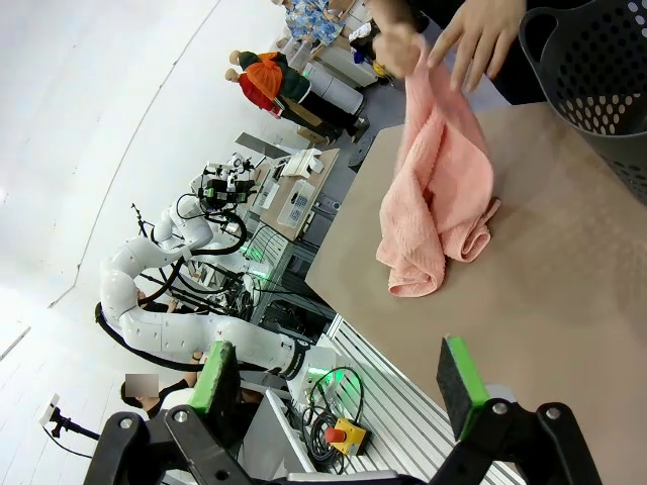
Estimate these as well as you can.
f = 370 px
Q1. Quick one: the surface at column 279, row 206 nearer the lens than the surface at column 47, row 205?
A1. yes

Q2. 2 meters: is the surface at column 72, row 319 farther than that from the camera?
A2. yes

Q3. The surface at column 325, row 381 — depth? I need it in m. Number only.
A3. 1.06

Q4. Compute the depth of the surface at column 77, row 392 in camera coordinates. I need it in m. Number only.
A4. 2.29

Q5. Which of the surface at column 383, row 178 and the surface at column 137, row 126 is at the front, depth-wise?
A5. surface at column 383, row 178

